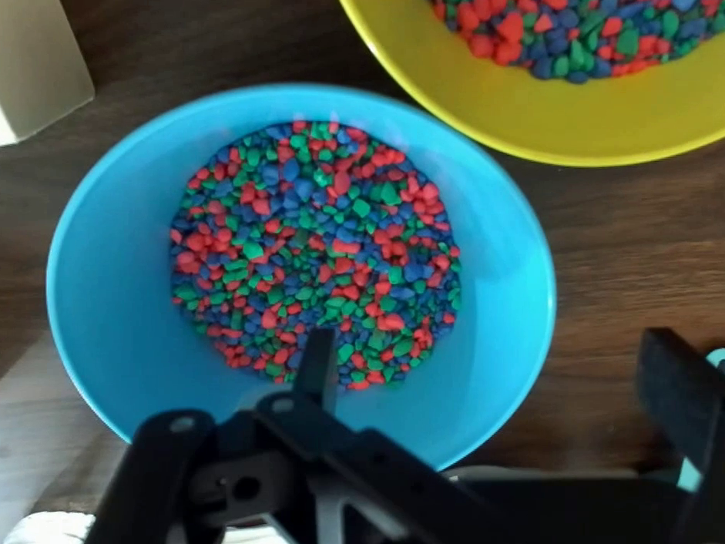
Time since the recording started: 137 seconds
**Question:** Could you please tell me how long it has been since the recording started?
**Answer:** 137 seconds

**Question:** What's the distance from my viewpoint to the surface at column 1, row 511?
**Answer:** ~35.1 centimeters

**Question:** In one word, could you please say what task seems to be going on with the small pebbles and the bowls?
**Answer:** Transferring

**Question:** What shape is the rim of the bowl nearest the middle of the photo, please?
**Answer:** Round, slightly oval

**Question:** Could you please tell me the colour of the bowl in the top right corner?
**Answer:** Yellow

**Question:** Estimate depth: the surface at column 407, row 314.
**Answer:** ~25.2 centimeters

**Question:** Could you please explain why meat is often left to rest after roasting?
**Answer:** Resting lets the juices settle back through the meat so that less is lost when it is carved.

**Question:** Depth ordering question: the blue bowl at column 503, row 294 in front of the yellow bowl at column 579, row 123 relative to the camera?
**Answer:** no

